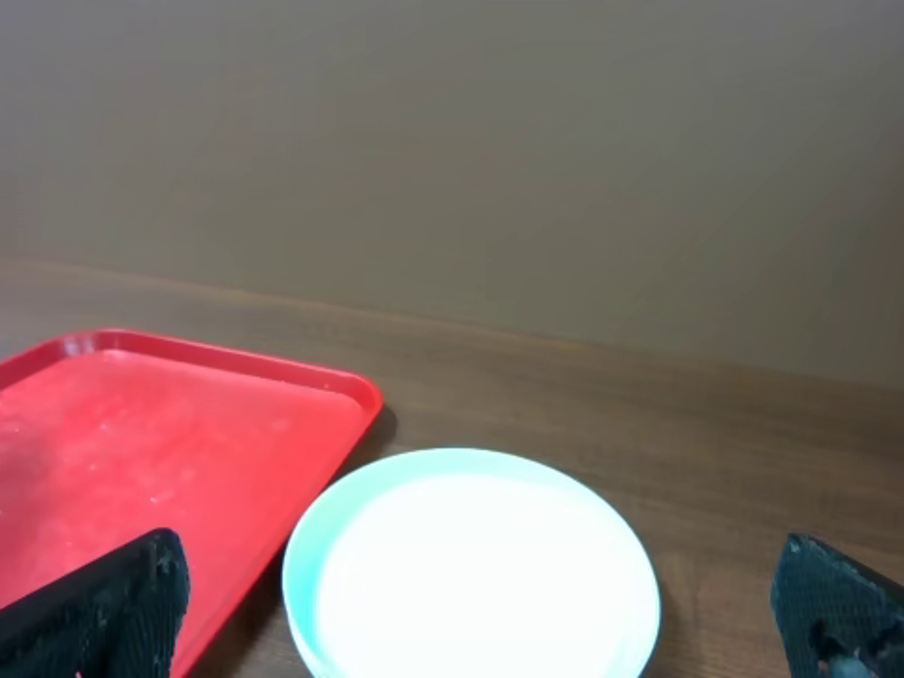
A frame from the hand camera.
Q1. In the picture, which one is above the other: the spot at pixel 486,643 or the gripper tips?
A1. the gripper tips

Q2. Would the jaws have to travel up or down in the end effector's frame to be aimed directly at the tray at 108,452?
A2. down

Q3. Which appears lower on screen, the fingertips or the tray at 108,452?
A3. the fingertips

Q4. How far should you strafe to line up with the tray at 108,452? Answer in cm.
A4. left 24.7

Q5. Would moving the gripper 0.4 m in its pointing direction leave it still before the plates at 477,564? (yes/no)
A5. no

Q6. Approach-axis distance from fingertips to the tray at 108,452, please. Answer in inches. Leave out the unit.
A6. 10.2

